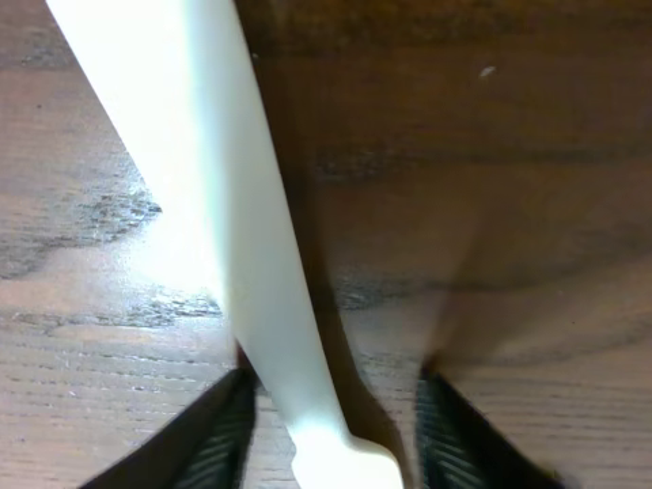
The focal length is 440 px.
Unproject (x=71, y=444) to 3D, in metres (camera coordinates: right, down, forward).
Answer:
(-0.067, 0.053, 0.116)

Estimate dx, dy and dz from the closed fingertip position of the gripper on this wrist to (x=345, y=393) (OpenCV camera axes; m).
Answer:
(0.003, -0.001, 0.003)

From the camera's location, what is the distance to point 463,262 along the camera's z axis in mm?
77

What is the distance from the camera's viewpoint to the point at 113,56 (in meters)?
0.061

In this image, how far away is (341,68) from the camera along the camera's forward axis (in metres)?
0.062

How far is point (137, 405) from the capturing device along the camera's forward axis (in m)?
0.105

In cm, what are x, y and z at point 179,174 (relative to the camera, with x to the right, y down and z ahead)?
(-2.3, -1.1, 7.0)

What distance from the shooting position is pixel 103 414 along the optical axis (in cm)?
10.8

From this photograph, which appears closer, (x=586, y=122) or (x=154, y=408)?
(x=586, y=122)

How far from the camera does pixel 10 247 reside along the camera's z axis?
8.3 cm

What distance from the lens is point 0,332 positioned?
0.312 ft

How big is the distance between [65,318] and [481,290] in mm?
83

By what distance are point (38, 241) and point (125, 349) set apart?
0.095 feet

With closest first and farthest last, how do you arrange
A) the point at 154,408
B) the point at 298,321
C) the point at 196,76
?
the point at 196,76, the point at 298,321, the point at 154,408

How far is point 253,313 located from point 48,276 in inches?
1.61

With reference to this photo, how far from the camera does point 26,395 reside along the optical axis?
10.7cm

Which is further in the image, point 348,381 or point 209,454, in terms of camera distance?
point 348,381

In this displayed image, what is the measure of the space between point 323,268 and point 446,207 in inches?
0.95

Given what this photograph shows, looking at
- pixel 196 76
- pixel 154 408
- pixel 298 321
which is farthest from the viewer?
pixel 154 408

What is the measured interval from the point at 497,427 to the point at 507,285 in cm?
4.1

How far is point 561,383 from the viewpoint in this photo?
0.301 ft

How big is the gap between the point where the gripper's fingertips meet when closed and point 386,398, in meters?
0.013

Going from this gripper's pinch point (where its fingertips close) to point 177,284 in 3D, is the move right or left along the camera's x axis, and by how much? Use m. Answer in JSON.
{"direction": "left", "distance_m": 0.030}

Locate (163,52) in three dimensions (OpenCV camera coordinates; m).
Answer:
(-0.022, -0.026, 0.060)

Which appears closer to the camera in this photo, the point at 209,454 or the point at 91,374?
the point at 209,454

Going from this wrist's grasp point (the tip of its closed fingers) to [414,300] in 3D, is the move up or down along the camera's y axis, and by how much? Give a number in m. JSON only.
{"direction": "up", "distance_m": 0.024}

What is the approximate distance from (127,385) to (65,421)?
2.5cm
